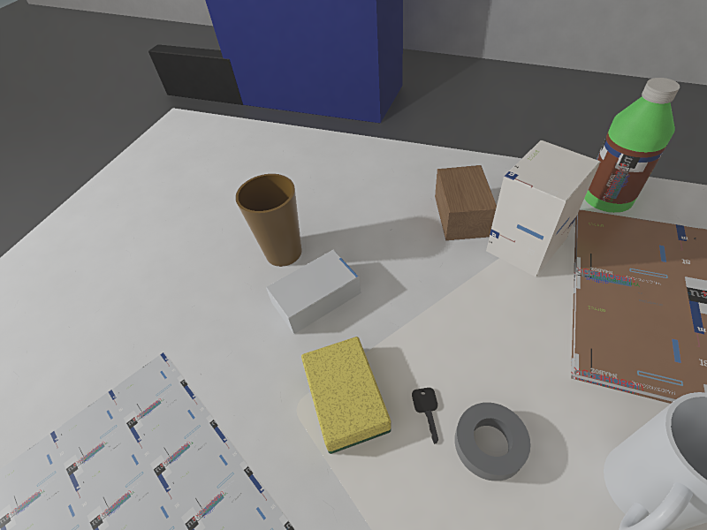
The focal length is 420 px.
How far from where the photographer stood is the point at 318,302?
45.3 centimetres

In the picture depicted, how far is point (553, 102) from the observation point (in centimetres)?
202.5

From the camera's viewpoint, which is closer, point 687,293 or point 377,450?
point 377,450

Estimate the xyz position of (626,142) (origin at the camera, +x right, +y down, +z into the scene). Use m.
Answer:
(0.305, -0.137, 0.475)

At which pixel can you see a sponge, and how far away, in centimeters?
(345,395), 38.7 centimeters

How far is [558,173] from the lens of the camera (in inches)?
16.69

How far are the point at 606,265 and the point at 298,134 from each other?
0.498 meters

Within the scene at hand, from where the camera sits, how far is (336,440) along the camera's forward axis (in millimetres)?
362

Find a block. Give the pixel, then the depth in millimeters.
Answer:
[464, 202], 505 millimeters

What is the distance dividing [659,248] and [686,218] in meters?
0.084

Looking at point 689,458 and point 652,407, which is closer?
point 689,458

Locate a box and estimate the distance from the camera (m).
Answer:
(314, 291), 0.460 m

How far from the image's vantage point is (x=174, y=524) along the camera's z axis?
0.354 metres

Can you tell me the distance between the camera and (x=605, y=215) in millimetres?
525

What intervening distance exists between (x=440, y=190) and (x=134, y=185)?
46.8 cm

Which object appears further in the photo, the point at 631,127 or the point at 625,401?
the point at 631,127

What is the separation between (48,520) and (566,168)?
0.577 metres

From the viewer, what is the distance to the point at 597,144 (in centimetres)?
179.1

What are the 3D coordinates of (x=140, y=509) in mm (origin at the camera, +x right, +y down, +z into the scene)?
(-183, 210, 364)

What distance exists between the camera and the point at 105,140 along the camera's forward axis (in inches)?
83.68
